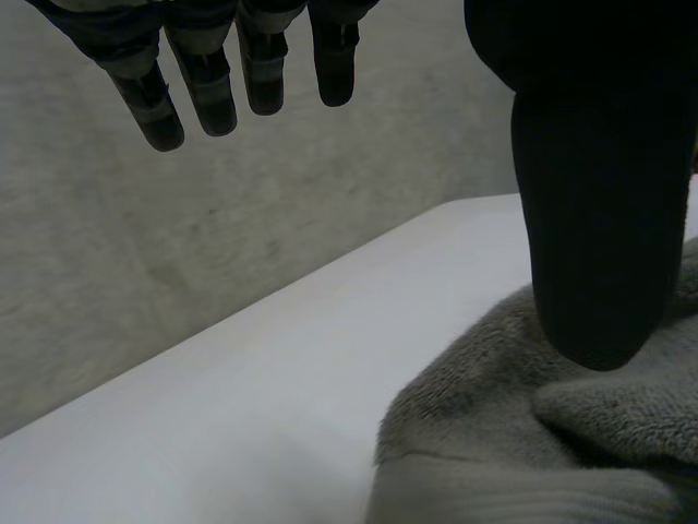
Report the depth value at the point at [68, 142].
564 mm
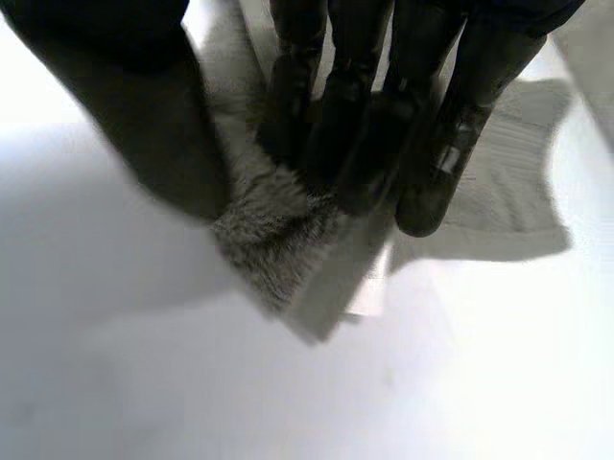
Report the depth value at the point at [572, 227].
415 mm
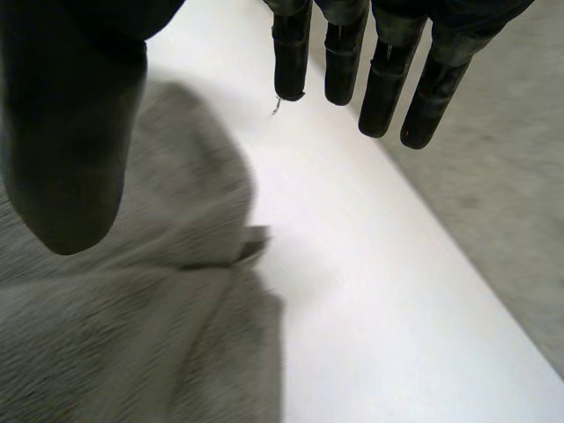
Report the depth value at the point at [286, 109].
616 mm
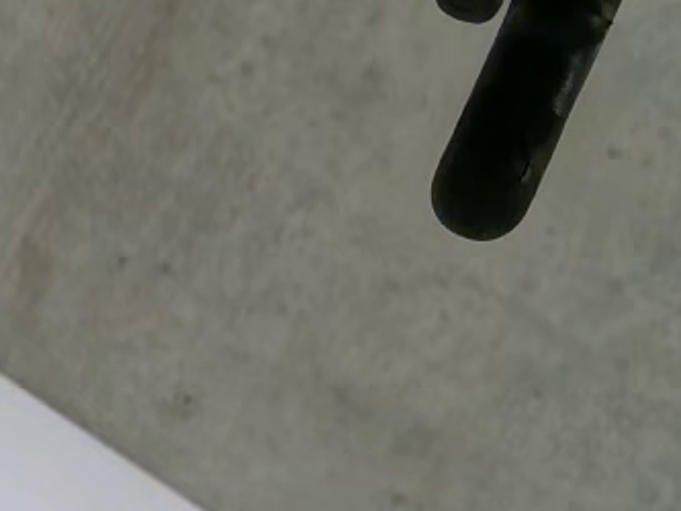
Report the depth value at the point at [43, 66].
676 mm
